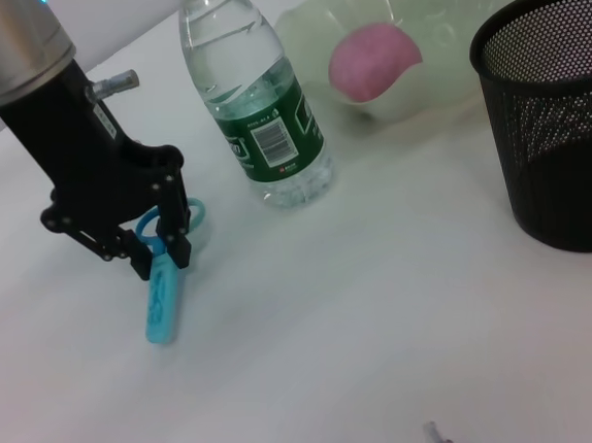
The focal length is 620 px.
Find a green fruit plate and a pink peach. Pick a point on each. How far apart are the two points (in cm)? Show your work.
Green fruit plate: at (448, 10), depth ~ 52.0 cm
Pink peach: at (374, 61), depth ~ 42.7 cm
Difference in the image plane ~ 9.7 cm
Depth difference = 52.0 - 42.7 = 9.3 cm
Straight-line distance = sqrt(difference in the image plane**2 + depth difference**2) = sqrt(9.7**2 + 9.3**2) = 13.4 cm
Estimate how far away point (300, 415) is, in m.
0.30
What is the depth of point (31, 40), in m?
0.29
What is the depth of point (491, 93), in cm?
27.6
